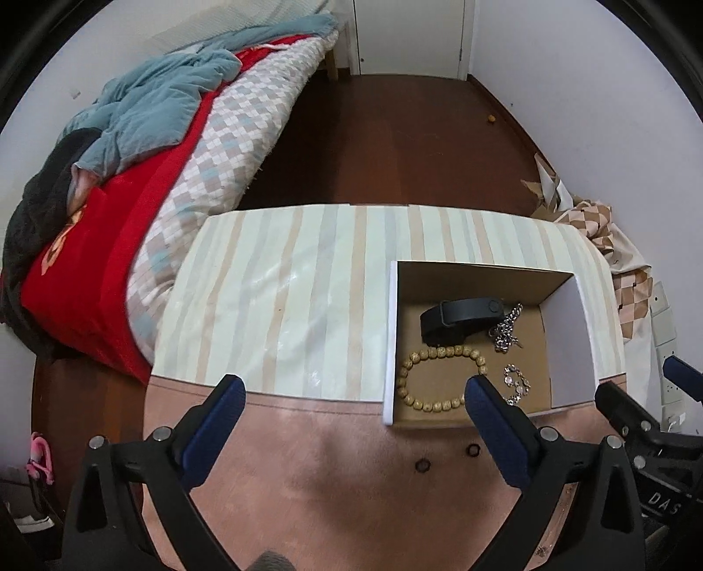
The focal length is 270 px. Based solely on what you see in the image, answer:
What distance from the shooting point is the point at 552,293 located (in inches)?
8.38

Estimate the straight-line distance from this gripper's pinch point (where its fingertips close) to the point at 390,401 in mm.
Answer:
43

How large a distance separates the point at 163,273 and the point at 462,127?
1441 millimetres

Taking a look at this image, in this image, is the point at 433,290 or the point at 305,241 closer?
the point at 433,290

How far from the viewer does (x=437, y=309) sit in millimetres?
208

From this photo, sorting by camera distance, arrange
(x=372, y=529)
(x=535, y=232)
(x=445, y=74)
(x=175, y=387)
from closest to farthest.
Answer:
(x=372, y=529)
(x=175, y=387)
(x=535, y=232)
(x=445, y=74)

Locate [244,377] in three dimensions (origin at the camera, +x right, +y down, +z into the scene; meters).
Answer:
(-0.104, 0.075, 0.233)

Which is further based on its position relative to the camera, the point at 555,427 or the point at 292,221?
the point at 292,221

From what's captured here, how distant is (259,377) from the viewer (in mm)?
232

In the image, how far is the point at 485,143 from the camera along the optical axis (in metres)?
1.048

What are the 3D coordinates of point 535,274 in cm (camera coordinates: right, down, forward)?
(15.3, -2.0, 18.9)

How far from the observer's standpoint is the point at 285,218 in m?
0.312

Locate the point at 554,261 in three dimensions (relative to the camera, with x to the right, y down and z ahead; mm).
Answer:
(247, -46, 262)

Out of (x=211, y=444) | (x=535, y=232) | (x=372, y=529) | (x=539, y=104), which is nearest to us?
(x=211, y=444)

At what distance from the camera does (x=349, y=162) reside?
0.994 m

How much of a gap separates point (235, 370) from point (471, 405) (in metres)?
0.215

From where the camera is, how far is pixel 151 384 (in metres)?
0.229

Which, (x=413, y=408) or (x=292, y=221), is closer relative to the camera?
(x=413, y=408)

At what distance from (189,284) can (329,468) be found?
0.833 feet

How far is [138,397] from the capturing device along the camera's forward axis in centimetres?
62.6

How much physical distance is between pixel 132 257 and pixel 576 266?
22.32 inches

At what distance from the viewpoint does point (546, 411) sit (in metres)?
0.144

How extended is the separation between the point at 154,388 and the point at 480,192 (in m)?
1.100

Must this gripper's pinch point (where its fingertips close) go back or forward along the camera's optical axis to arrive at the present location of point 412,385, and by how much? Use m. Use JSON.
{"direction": "forward", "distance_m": 0.089}

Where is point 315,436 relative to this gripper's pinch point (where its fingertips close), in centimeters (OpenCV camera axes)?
(-3.2, 8.4, 7.7)

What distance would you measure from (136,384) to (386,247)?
905 millimetres

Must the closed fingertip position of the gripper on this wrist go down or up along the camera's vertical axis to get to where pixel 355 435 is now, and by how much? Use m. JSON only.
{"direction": "down", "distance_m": 0.081}
